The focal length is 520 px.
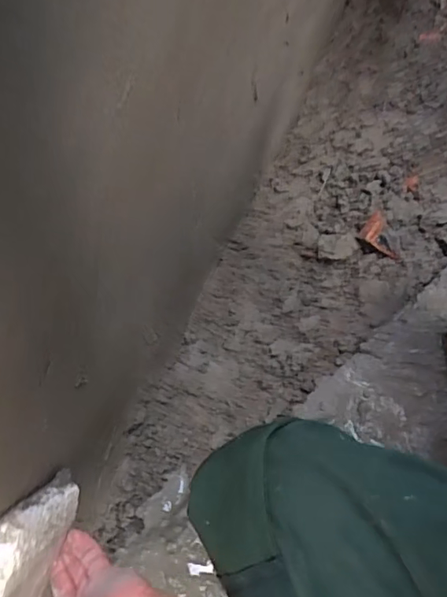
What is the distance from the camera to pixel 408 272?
0.802m

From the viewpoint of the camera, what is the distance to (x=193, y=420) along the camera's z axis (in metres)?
0.703

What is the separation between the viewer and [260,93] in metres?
0.635

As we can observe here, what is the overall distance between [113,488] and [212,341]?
0.245 metres

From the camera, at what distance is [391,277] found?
0.808 m

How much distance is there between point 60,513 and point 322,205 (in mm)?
670

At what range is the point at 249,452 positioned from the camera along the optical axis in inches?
14.98

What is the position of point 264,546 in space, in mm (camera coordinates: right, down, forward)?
(27, 167, 346)

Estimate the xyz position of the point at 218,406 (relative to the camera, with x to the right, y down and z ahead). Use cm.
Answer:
(-0.7, 15.0, 71.7)

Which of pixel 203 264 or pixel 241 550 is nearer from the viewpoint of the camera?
pixel 241 550

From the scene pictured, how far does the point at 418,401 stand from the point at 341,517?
384 millimetres

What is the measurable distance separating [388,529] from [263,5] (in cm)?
48.6

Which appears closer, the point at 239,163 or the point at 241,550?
the point at 241,550

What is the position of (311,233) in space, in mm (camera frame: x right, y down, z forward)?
(147, -109, 872)

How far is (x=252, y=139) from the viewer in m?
0.687

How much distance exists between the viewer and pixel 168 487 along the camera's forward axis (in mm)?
659

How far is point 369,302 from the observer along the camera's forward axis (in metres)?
0.801

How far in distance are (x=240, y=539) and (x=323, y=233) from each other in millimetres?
592

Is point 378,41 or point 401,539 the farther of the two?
point 378,41

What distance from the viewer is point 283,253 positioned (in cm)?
85.7

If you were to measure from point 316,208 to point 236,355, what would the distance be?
0.314m

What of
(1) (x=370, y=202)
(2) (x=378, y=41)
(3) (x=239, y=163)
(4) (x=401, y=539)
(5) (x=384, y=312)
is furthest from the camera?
(2) (x=378, y=41)

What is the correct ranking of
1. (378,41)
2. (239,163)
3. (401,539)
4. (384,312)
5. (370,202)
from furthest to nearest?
(378,41) → (370,202) → (384,312) → (239,163) → (401,539)
